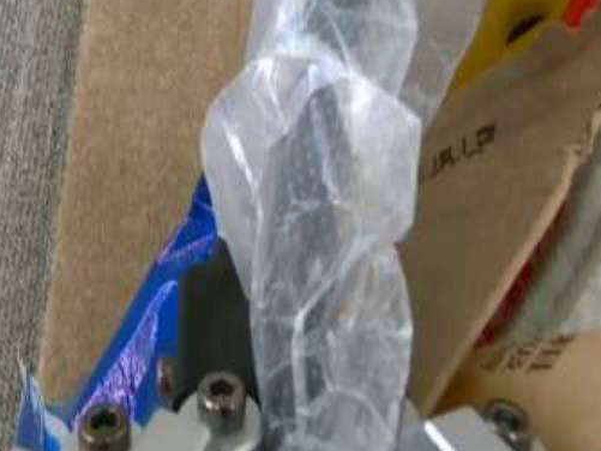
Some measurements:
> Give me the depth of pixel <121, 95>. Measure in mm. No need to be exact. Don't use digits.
Four hundred fifty-one millimetres.
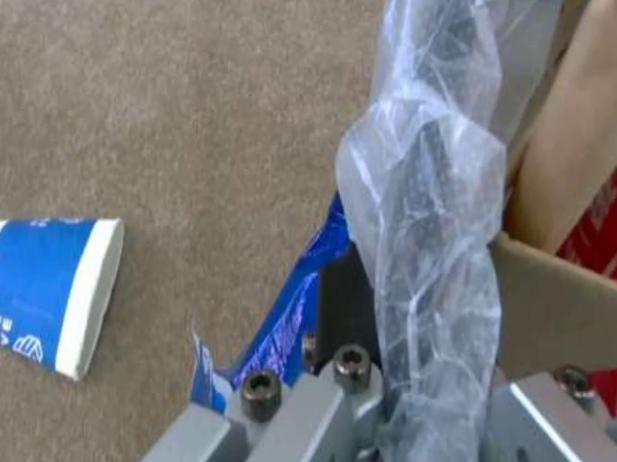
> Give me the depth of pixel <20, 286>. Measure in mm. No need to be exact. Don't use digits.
Three hundred ninety-six millimetres.
